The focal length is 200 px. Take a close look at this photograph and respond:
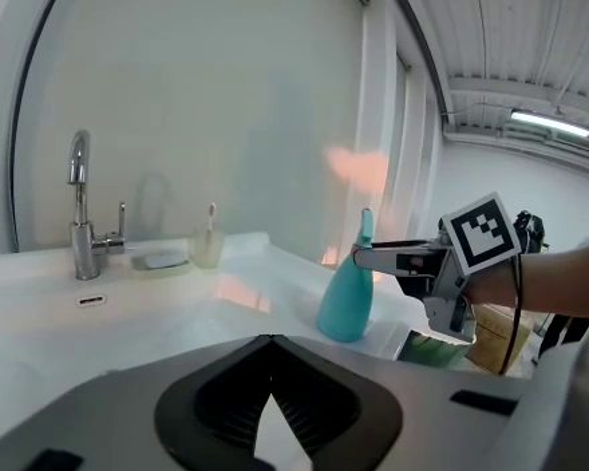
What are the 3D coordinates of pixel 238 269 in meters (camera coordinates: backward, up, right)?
(-0.487, -0.086, -0.138)

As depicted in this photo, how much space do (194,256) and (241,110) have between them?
54.0cm

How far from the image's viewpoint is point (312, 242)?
115.2 cm

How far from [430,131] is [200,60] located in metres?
2.912

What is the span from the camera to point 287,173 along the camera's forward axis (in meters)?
0.874

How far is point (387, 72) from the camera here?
1.061 meters

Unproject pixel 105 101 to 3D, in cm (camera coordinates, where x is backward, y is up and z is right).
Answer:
(-32.9, 35.7, -48.2)

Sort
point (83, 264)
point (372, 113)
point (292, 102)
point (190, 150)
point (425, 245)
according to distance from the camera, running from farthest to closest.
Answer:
1. point (372, 113)
2. point (292, 102)
3. point (190, 150)
4. point (83, 264)
5. point (425, 245)

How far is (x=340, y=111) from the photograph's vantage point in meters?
1.047

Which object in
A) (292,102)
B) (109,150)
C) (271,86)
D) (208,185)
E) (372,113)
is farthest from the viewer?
(372,113)

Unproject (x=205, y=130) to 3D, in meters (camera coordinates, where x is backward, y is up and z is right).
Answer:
(-0.564, 0.341, -0.280)

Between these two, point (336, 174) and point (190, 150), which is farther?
point (336, 174)

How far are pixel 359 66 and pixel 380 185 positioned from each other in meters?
0.815

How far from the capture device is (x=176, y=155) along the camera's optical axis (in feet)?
1.708

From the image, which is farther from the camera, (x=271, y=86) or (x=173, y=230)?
(x=271, y=86)

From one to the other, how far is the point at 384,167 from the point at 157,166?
1.281m

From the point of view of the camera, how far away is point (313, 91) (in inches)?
34.00

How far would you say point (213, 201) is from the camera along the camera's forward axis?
0.655 metres

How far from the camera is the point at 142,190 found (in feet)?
1.559

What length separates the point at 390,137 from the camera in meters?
1.237

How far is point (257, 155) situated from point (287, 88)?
339 millimetres

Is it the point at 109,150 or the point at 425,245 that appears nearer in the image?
the point at 425,245

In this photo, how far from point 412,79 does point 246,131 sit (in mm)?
2189
